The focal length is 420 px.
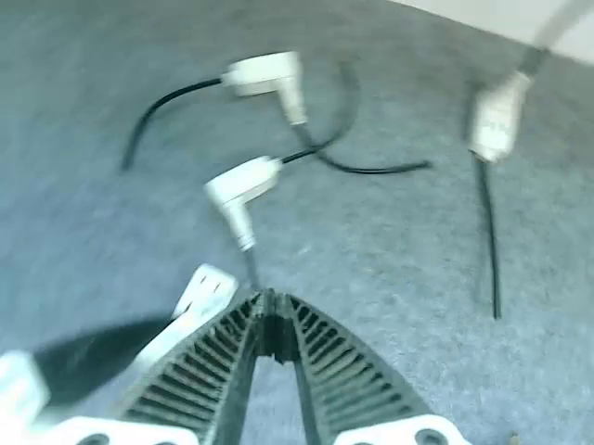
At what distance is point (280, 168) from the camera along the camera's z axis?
352 mm

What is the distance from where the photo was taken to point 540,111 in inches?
14.80

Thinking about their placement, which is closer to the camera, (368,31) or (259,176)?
(259,176)

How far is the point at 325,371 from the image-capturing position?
94 millimetres

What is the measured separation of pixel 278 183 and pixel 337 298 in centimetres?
10.7

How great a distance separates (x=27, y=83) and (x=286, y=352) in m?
0.376

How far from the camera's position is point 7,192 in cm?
33.5

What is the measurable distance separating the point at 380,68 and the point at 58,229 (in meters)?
0.305

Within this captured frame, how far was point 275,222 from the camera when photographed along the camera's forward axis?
340 millimetres

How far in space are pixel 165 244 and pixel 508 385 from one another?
0.284 meters

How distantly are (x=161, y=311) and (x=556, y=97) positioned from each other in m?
0.386

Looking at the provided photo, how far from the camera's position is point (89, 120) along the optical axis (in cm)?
35.5

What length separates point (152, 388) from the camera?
0.088 m

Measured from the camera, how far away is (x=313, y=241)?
0.338m

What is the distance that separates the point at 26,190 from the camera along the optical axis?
336mm

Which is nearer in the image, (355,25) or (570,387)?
(570,387)

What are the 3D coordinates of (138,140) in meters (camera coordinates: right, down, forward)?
(-0.143, -0.069, 0.353)

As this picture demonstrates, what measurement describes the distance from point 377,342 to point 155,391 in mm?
254

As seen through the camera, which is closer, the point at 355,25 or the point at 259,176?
the point at 259,176

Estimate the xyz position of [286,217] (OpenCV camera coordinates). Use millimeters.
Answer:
(-19, -4, 342)

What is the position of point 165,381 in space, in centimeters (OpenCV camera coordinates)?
(-3.1, 3.4, 9.0)
